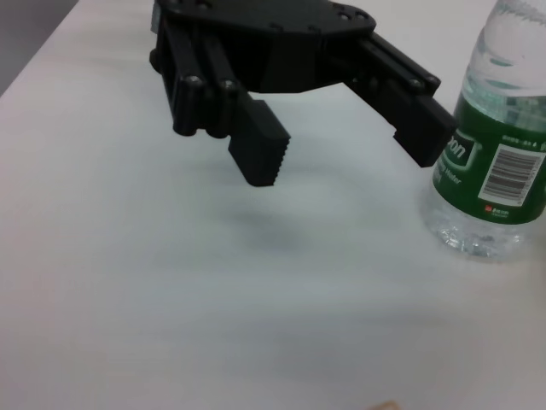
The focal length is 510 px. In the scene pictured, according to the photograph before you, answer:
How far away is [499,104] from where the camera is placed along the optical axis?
0.230m

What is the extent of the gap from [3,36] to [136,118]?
1.462 feet

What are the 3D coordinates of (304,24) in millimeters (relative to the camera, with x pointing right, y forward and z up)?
(9, 192, 67)

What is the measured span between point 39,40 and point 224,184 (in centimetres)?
51.0

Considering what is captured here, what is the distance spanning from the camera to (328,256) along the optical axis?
0.898 ft

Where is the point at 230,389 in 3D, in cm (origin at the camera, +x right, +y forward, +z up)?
(-2.0, 21.1, -7.4)

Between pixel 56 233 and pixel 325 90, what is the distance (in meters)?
0.240

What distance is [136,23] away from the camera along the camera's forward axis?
49.3cm

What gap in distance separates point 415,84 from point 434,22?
42.6 cm

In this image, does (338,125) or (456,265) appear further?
(338,125)

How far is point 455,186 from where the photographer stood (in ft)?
0.861

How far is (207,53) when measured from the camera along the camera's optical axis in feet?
0.551

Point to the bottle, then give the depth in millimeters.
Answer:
[490,162], 244 millimeters

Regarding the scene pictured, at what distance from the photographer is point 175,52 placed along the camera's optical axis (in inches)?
6.53

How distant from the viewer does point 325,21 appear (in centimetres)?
19.9

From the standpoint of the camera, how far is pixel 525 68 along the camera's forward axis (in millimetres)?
218

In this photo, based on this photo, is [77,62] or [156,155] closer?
[156,155]

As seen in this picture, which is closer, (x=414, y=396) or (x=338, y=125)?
(x=414, y=396)
